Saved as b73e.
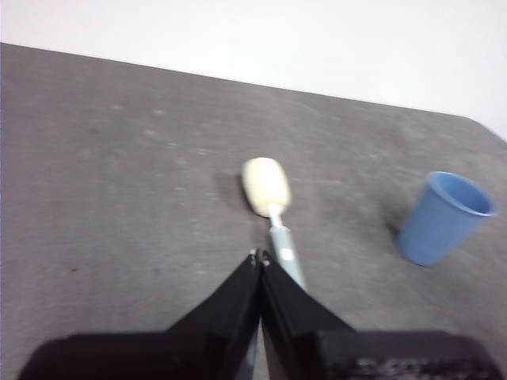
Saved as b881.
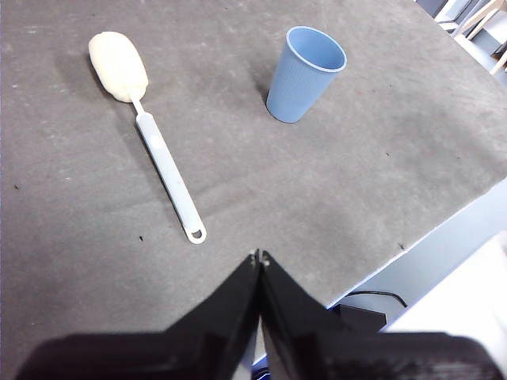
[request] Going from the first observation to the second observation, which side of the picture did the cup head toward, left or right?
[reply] Left
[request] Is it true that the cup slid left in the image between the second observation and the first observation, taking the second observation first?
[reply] No
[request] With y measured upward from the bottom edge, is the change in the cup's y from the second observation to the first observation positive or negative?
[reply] Negative
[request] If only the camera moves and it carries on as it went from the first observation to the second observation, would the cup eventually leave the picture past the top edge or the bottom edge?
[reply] The top edge
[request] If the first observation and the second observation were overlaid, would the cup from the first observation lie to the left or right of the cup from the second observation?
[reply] Right
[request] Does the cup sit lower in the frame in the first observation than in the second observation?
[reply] Yes
